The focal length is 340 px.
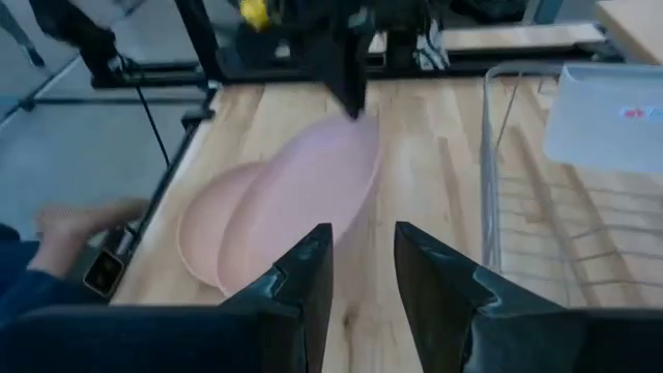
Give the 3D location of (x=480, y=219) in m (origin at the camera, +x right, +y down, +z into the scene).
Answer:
(0.189, 0.043, 0.420)

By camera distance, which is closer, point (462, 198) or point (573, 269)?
point (573, 269)

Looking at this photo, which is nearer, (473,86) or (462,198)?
(462,198)

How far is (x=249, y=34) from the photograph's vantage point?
8.84 inches

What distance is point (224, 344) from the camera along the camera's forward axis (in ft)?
0.114

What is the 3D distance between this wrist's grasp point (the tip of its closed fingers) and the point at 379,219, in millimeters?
332

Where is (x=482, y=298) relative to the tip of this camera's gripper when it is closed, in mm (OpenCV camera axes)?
(18, 3, -47)

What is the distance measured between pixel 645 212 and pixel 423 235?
0.465 m

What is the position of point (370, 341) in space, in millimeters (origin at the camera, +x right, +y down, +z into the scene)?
(41, 158, 337)

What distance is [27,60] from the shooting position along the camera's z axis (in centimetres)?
256.0

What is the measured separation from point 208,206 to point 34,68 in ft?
9.841

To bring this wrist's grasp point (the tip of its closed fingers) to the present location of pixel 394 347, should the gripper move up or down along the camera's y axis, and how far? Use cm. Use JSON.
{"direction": "down", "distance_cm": 14.3}

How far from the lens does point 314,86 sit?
660 mm

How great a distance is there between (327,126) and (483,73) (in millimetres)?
432

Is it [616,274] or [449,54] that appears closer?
[616,274]

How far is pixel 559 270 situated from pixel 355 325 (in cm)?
23.2

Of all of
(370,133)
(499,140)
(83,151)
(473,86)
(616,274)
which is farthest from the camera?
(83,151)

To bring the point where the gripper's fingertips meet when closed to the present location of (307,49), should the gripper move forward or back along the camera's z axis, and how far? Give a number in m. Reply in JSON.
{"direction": "forward", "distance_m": 0.153}

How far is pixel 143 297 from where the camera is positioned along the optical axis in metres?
0.390

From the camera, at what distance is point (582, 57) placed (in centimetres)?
61.3

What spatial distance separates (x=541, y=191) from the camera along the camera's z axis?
438 millimetres

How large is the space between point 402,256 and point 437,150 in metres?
0.440

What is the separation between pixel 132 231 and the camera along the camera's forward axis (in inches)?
17.69

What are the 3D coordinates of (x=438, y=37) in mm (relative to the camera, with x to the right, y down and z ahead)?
(218, -292, 665)

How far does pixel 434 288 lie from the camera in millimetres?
76

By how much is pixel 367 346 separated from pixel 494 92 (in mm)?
483

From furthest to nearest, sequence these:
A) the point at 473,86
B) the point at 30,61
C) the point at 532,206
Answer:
1. the point at 30,61
2. the point at 473,86
3. the point at 532,206
